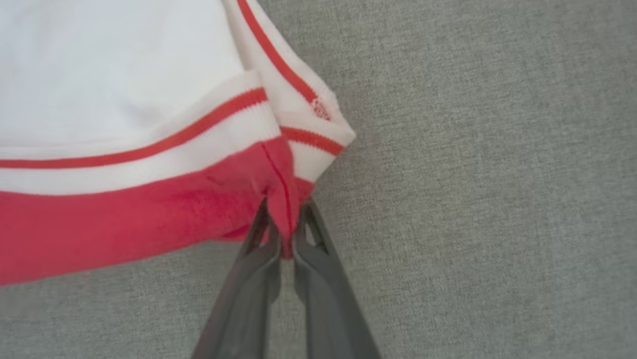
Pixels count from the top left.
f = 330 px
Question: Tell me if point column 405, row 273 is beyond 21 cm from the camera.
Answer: nope

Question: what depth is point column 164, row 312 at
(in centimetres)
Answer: around 13.1 cm

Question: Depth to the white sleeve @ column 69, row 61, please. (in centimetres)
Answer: around 14.2 cm

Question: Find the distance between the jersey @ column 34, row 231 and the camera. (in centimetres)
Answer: around 13.6 cm

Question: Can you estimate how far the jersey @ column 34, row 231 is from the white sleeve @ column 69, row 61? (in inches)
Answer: around 3.1 in

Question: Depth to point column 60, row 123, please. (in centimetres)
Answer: around 14.1 cm

